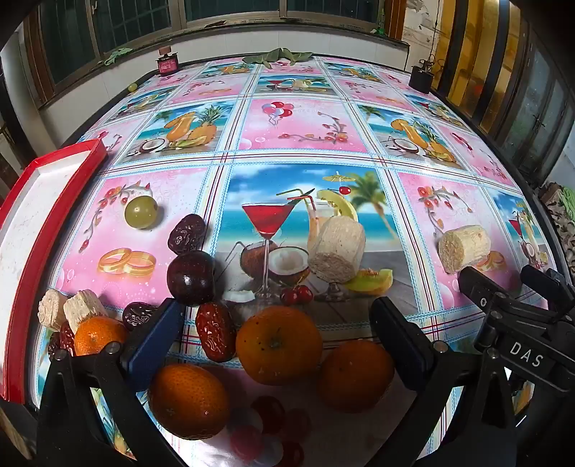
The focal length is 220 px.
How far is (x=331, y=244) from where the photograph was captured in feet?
0.35

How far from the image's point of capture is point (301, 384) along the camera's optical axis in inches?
3.53

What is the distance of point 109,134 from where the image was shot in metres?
0.25

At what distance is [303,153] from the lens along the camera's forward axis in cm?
18.8

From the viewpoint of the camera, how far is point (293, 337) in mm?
77

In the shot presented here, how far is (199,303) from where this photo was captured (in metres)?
0.10

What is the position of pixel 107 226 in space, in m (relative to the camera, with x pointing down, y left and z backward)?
(-0.007, 0.140, -0.145)

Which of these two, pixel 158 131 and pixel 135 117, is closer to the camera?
pixel 158 131

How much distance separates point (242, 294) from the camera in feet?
0.39

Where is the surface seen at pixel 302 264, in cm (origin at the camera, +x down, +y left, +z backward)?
(1.7, -1.5, -12.8)

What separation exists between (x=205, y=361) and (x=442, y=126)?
1.396 feet

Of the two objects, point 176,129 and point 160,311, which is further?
point 176,129

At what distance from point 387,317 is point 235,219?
0.358ft

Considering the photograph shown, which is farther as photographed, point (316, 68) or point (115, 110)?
point (316, 68)

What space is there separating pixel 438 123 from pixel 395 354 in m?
0.38

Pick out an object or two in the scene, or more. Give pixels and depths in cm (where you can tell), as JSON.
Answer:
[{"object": "glossy dark plum", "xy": [190, 273], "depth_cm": 10.0}, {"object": "red tray", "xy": [50, 229]}]

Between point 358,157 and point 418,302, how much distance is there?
13.7 centimetres

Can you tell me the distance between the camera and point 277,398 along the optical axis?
8.6 cm
